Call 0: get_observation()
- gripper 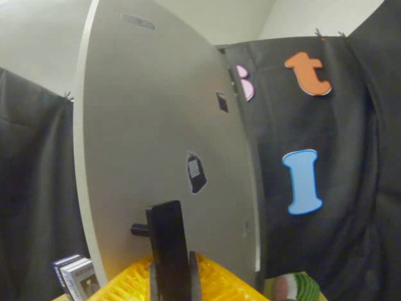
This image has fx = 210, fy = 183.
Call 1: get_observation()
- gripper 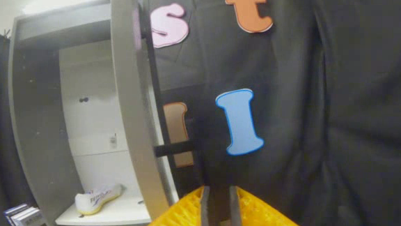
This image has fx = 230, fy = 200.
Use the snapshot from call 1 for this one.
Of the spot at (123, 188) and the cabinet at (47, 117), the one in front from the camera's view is the cabinet at (47, 117).
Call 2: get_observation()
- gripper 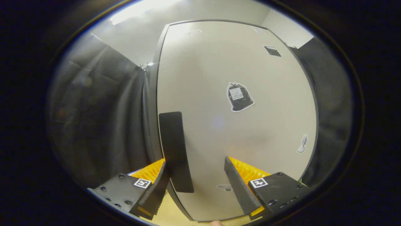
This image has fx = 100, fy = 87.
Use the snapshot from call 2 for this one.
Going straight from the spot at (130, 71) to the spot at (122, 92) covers 25.6 centimeters.
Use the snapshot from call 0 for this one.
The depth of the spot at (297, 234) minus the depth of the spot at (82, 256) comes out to 15.3 centimeters.
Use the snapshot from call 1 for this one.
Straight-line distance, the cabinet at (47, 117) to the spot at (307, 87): 95.5 centimeters.
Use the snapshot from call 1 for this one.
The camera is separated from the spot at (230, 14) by 93.4 centimeters.
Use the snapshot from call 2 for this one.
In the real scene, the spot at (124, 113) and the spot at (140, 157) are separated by 38.6 centimeters, point to point.
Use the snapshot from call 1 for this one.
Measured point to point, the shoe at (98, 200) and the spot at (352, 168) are 89.0 centimeters apart.
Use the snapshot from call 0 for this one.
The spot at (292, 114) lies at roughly 86.3 centimeters from the camera.
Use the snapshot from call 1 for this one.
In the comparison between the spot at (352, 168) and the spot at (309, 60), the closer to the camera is the spot at (352, 168).
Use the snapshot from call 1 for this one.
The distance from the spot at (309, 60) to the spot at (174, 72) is 58.1 centimeters.
